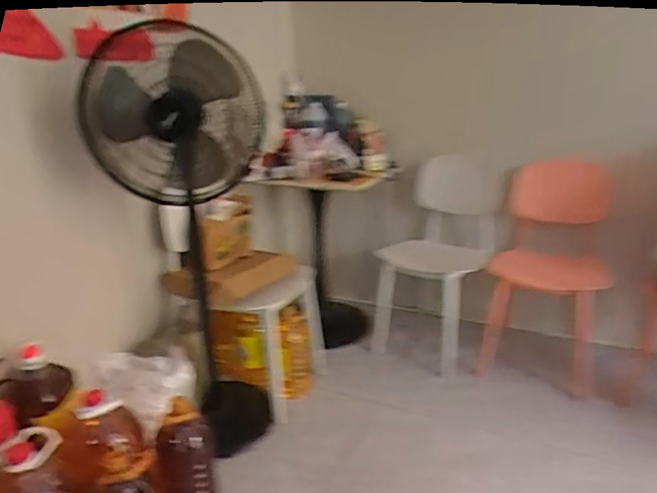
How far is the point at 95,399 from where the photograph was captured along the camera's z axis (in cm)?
133.2

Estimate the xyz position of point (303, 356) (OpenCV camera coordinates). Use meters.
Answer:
(-0.096, 0.425, 1.964)

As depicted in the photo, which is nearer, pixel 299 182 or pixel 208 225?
pixel 208 225

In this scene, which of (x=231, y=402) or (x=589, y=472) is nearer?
(x=589, y=472)

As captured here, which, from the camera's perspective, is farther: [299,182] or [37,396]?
[299,182]

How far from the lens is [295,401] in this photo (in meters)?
1.904

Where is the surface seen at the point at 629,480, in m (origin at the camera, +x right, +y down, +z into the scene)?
(0.855, 0.665, 1.446)

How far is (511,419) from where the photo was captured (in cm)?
180.7

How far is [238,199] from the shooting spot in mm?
1972

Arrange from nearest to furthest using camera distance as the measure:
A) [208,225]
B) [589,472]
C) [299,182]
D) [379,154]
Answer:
[589,472] → [208,225] → [299,182] → [379,154]

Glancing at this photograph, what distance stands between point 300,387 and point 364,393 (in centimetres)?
25.6

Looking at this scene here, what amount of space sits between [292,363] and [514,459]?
842mm

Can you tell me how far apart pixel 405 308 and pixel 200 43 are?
1812mm

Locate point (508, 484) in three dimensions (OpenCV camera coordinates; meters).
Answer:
(0.532, 0.706, 1.508)

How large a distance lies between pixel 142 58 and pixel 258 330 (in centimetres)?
104.8

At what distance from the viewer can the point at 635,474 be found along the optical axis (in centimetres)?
145.9

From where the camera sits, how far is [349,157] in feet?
8.079

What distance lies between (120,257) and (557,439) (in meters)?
1.566

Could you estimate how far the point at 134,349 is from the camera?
1770 millimetres

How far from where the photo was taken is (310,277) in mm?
2107

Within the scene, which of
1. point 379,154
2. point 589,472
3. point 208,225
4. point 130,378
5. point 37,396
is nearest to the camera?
point 37,396

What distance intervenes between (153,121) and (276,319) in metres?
0.768

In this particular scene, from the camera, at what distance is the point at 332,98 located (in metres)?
2.709
